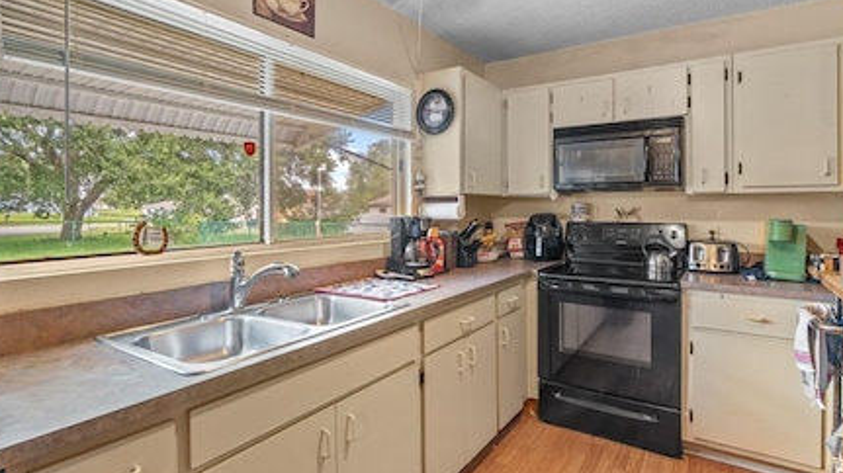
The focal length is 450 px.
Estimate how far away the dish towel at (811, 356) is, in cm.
162.5
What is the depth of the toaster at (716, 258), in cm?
249.4
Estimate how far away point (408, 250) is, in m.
2.465
